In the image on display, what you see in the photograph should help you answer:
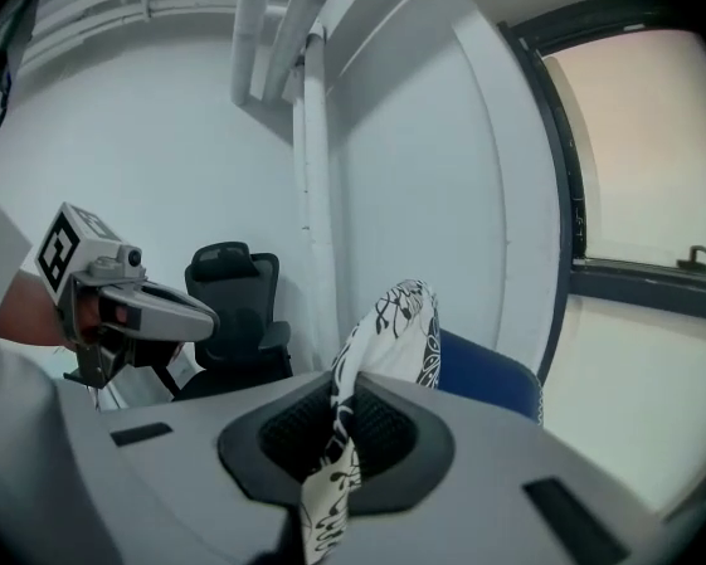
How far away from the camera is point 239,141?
2.897 feet

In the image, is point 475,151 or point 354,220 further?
point 354,220

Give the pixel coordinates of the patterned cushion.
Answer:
[395, 332]

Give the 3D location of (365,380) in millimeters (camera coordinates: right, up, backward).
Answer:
(7, -52, -95)

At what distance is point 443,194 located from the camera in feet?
1.516

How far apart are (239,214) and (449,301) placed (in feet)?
3.746

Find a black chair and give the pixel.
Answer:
(233, 310)

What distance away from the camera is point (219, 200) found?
898 millimetres

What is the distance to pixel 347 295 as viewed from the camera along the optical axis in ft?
3.328

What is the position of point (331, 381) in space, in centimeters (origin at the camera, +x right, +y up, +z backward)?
(-1.1, -5.4, -9.5)

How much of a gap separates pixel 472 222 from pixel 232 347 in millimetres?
1108

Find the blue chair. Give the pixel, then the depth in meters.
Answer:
(487,373), 0.258 meters

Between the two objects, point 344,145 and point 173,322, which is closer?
point 173,322

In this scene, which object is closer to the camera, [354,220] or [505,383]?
[505,383]

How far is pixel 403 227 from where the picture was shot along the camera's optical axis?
615mm

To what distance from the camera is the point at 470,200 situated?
40.4 centimetres

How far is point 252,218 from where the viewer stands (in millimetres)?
1017

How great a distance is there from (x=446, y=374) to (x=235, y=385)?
2.891 feet

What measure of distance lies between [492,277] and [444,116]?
0.436 m

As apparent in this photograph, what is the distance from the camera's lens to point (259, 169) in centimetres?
98.4
